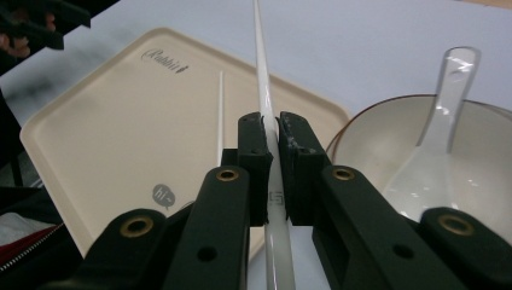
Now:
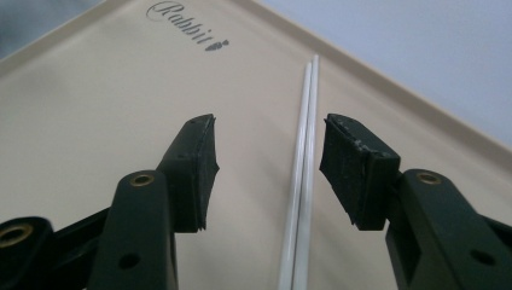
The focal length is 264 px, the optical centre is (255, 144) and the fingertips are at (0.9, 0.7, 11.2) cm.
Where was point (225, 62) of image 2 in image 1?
[186, 79]
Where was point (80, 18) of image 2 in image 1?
[102, 66]
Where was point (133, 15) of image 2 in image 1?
[133, 60]
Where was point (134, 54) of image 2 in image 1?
[136, 81]
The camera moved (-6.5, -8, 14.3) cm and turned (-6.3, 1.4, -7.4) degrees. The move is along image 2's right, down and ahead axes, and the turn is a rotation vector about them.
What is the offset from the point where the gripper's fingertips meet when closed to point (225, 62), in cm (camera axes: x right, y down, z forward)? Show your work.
Same point in image 1: (186, 79)
Lens distortion: small
With the camera's turn undone = (186, 79) rotated by (6.3, -1.4, 7.4) degrees = (188, 37)
Shift in x = 188 - 225 = -37 px
Pixels from centre = 188 - 255 = -67 px
Depth = (focal length · move right - pixels from centre · move ahead) / shift = (264 · (-6.5) - (-67) · 14.3) / (-37) = (-1716 - (-958.1)) / (-37) = -757.9 / (-37) = 20.5 cm
Right of the camera = (x - centre x) · depth / focal length = (225 - 255) · 20.5 / 264 = -2.3 cm
Down from the camera = (y - centre y) · depth / focal length = (62 - 144) · 20.5 / 264 = -6.4 cm
Offset = (right, down, depth) - fingertips = (-2.3, -6.4, 20.5) - (0.9, 0.7, 11.2) = (-3.2, -7.1, 9.3) cm
Is that point where the fingertips would close? no
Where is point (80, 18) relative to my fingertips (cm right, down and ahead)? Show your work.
Same point in image 1: (102, 66)
Lens distortion: small
With the camera's turn undone = (102, 66) rotated by (6.3, -1.4, 7.4) degrees = (100, 11)
Shift in x = 100 - 80 = 20 px
Pixels from centre = 100 - 255 = -155 px
Depth = (focal length · move right - pixels from centre · move ahead) / shift = (264 · (-6.5) - (-155) · 14.3) / 20 = (-1716 - (-2216.5)) / 20 = 500.5 / 20 = 25.0 cm
Right of the camera ≈ -16.8 cm
Down from the camera ≈ -12.1 cm
Offset = (right, down, depth) - fingertips = (-16.8, -12.1, 25.0) - (0.9, 0.7, 11.2) = (-17.7, -12.8, 13.8) cm
Is that point where the fingertips would close? no
